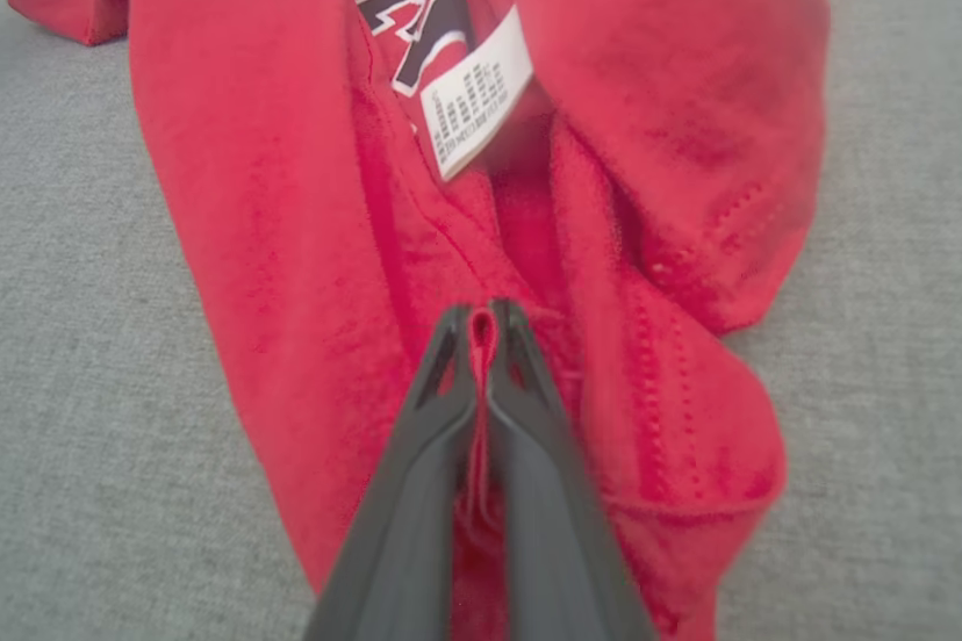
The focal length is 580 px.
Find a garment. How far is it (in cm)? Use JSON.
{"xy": [625, 218], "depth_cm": 9.4}
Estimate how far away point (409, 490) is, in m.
0.065
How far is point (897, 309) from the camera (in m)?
0.097
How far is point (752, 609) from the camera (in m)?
0.080
